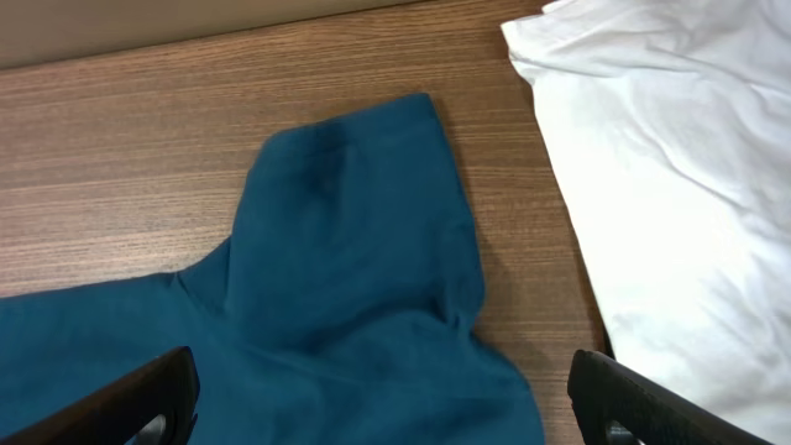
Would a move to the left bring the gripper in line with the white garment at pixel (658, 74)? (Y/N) N.
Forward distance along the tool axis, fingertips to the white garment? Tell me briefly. Estimated 6.8 inches.
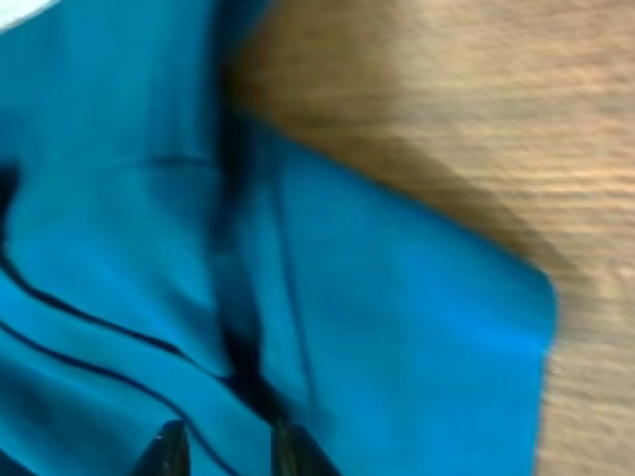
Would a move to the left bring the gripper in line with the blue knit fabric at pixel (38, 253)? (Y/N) Y.
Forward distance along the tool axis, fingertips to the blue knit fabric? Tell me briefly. Estimated 3.1 inches.
